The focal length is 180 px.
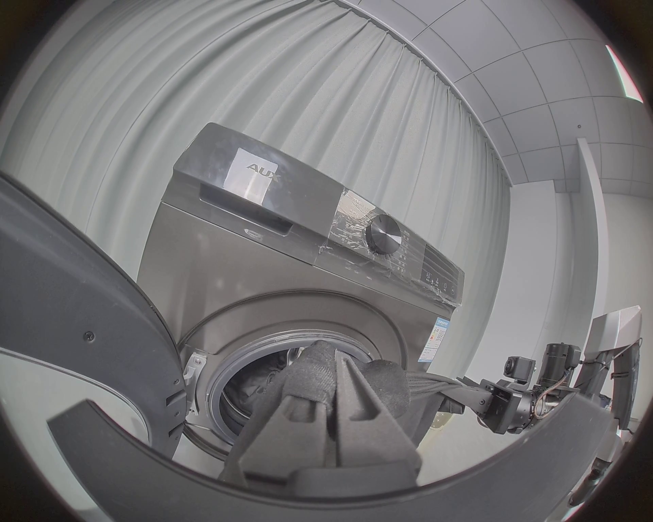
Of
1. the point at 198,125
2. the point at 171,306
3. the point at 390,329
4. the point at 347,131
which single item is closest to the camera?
the point at 171,306

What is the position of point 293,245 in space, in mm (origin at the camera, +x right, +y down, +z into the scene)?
(-39, -19, 217)

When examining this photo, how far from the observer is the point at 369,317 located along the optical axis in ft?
0.909

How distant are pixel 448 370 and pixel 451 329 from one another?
0.578m

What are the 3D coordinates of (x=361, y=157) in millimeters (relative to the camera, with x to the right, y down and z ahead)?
(185, -528, 821)

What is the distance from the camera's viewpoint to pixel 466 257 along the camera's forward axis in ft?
4.115

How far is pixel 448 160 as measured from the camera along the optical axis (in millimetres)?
1095

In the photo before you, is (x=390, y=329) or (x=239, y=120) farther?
(x=239, y=120)

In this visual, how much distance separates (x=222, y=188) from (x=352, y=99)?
3.506 ft

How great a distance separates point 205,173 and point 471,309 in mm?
2080

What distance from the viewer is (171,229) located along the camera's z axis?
16.8cm

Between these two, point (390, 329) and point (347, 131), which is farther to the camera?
point (347, 131)

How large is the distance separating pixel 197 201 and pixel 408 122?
4.455 ft

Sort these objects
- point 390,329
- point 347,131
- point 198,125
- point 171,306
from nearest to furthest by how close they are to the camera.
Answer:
point 171,306, point 390,329, point 198,125, point 347,131

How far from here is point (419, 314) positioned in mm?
311

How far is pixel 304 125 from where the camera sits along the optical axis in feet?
2.298

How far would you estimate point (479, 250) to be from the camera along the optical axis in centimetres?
134.0

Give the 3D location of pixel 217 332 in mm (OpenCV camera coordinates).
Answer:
(-144, 97, 204)

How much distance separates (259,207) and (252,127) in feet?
2.363

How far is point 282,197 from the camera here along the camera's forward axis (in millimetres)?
203

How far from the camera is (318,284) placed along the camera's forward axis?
0.235 metres

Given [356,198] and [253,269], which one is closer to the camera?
[253,269]

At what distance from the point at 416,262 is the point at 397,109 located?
1217 millimetres
